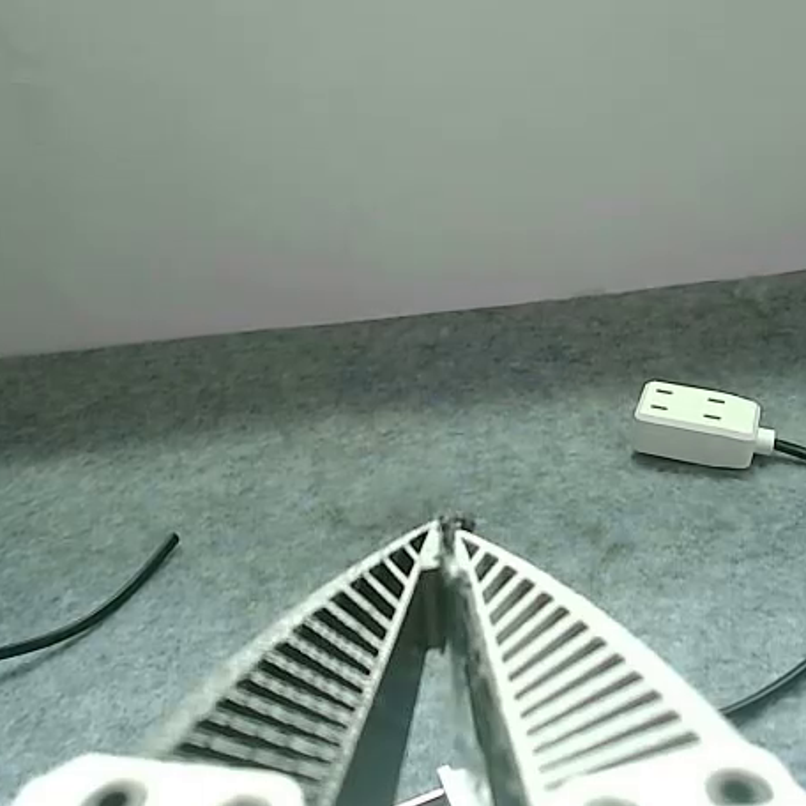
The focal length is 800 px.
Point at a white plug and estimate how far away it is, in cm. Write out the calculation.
Position in the image: (684, 423)
Endpoints: (634, 413), (773, 441)
Span in the image = sqrt((773 - 634)^2 + (441 - 413)^2) = 142 px
Physical span: about 5.6 cm
Distance = focal length * physical span / span in the image = 800 * 5.6 / 142 = 31.5 cm
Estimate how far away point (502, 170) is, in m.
0.43
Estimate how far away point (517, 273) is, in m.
0.46
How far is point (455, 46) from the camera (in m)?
0.39
